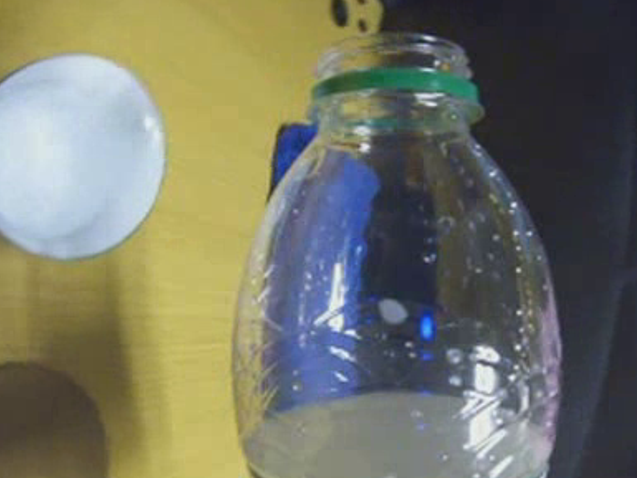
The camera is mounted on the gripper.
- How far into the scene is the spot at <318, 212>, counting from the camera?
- 93 mm
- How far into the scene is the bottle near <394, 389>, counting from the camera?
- 79 mm
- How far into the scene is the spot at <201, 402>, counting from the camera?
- 285 mm
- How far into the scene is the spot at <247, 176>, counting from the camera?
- 343 mm
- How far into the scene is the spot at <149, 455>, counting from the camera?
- 234 mm
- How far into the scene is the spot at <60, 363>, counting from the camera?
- 192 mm
